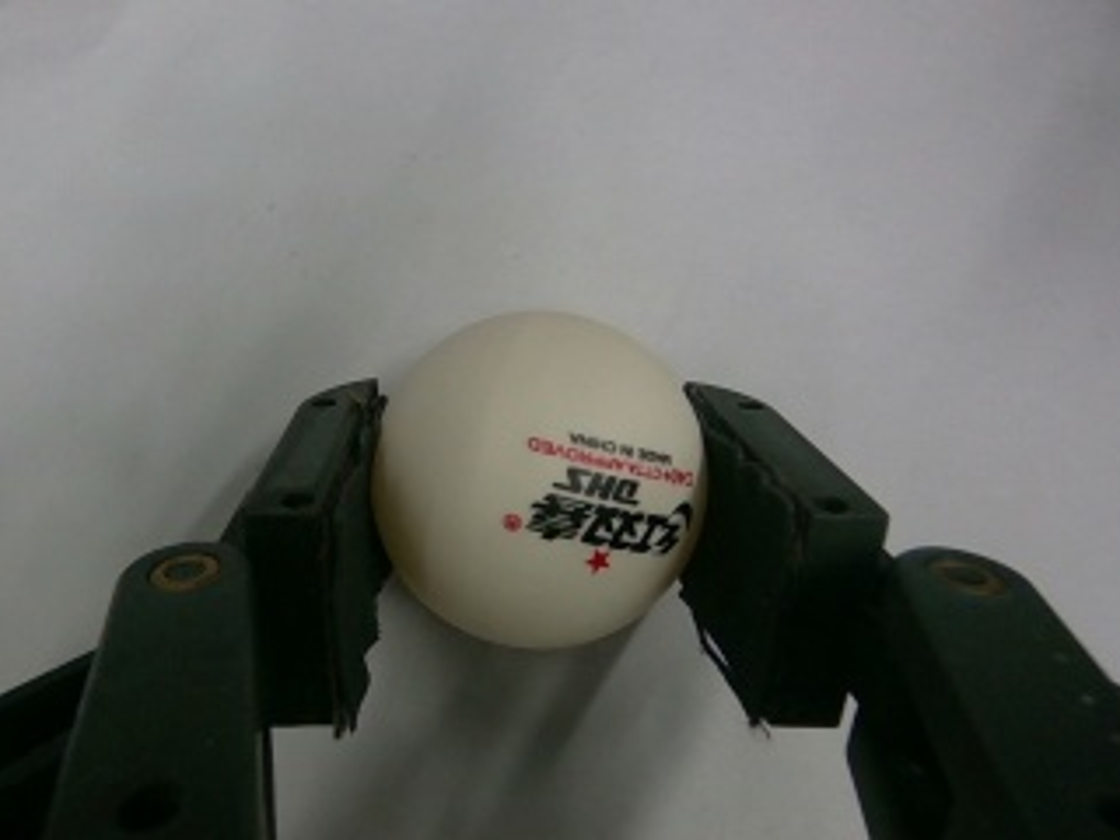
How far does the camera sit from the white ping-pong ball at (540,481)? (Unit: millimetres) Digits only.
66
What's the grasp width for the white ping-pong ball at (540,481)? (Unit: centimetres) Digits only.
3.3
